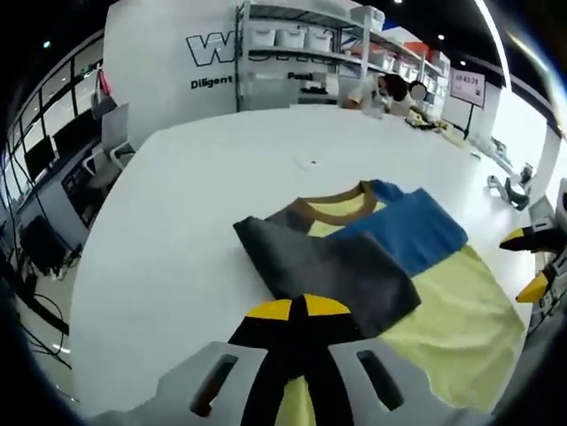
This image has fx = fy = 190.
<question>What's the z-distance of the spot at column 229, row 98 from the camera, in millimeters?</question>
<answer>1981 millimeters from the camera.</answer>
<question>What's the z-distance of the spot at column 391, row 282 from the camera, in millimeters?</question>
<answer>162 millimeters from the camera.</answer>
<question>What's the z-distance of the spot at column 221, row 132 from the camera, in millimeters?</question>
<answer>534 millimeters from the camera.</answer>
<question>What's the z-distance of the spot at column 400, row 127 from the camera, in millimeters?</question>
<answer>784 millimeters from the camera.</answer>
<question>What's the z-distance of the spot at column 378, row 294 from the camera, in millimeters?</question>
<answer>156 millimeters from the camera.</answer>
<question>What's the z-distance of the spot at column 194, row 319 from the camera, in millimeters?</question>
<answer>143 millimeters from the camera.</answer>
